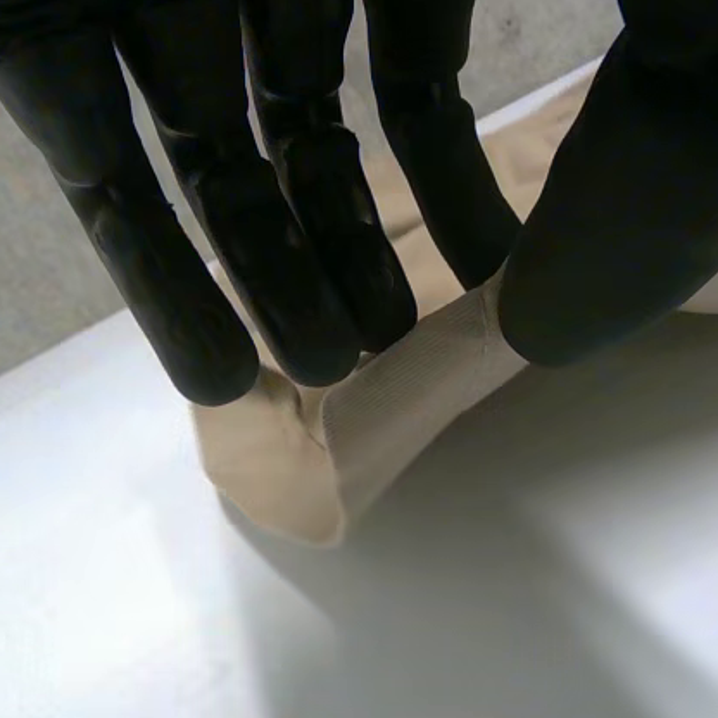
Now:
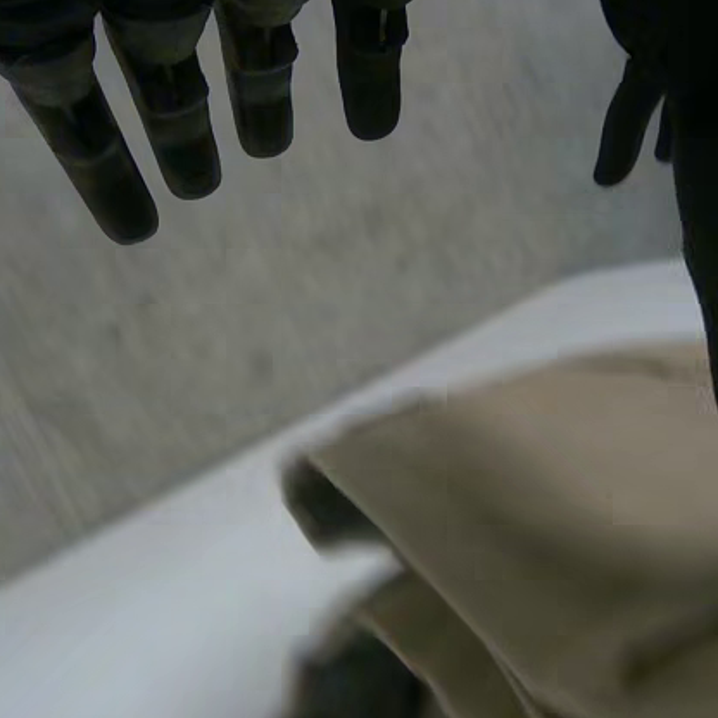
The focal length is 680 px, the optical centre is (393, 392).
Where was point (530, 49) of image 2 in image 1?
out of view
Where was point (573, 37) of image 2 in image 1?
out of view
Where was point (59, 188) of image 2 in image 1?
out of view
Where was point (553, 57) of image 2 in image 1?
out of view
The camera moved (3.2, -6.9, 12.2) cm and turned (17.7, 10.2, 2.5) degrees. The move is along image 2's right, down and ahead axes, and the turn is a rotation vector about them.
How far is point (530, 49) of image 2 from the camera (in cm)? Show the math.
In image 1: out of view, so can't triangulate
Depth ~ 81.8 cm
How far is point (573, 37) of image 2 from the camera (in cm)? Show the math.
In image 1: out of view, so can't triangulate
Depth ~ 85.2 cm
